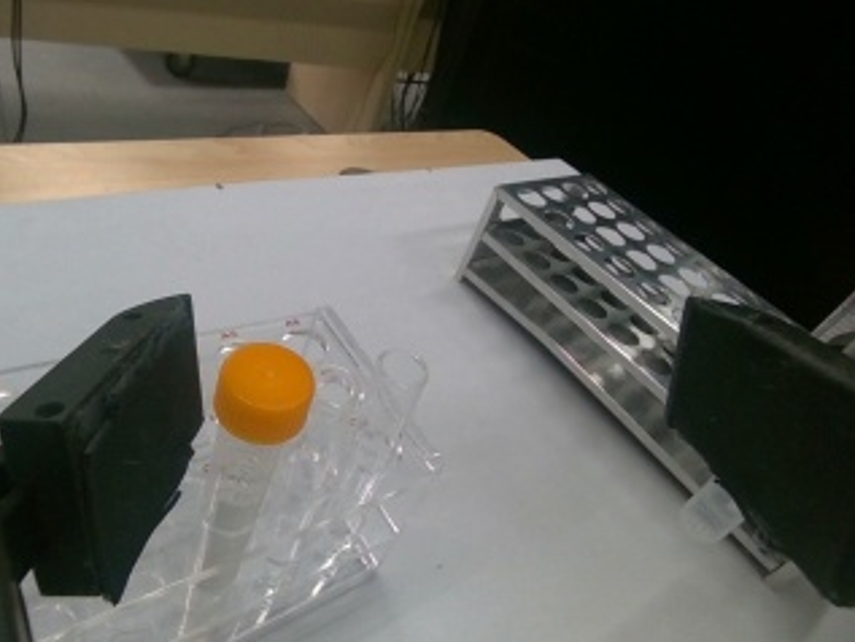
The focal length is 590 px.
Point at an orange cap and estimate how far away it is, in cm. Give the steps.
Position in the image: (265, 384)
Endpoints: (249, 442), (277, 346)
Size in pixels = √((277 − 249)² + (442 − 346)²) = 100 px
Physical size ≈ 2.2 cm
Distance = focal length × physical size / size in pixels = 590 × 2.2 / 100 = 13.0 cm
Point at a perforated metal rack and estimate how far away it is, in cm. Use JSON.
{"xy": [618, 257], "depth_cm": 33.2}
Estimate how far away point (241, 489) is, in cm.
14.1
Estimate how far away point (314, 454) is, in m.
0.178
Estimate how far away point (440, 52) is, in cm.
146.8
